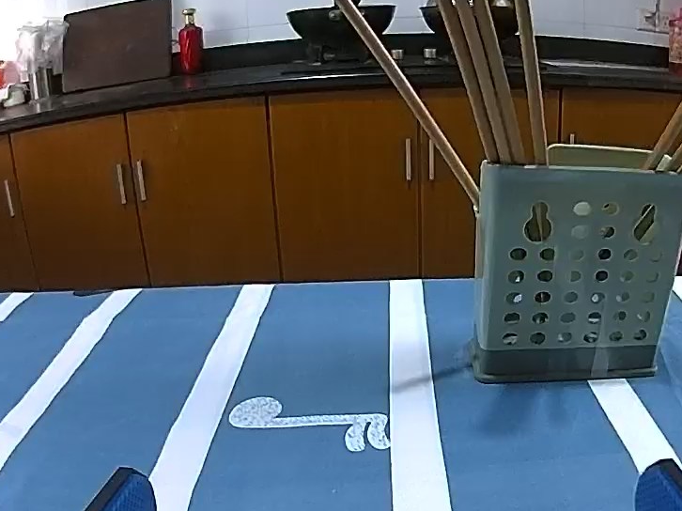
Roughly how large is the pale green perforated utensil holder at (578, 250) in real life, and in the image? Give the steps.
Physical span ~ 15.4 cm
Edge pixels: (579, 379), (588, 147)
Span in the image = sqrt((588 - 579)**2 + (379 - 147)**2) = 232 px
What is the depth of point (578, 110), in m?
1.428
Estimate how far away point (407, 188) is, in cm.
147.9
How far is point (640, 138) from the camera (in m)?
1.469
